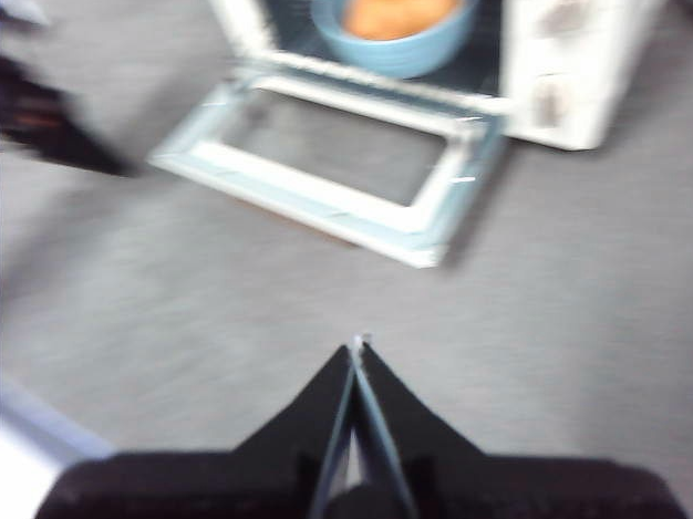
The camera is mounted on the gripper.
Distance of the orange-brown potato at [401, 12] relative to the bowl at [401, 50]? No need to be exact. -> I get 3 cm.
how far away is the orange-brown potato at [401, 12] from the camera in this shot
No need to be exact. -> Around 37 cm.
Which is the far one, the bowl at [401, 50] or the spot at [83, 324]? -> The spot at [83, 324] is deeper.
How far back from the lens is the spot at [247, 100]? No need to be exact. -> Maybe 58 cm.
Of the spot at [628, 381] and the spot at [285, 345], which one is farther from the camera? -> The spot at [285, 345] lies farther out.
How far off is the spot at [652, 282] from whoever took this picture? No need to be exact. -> That's 36 cm.
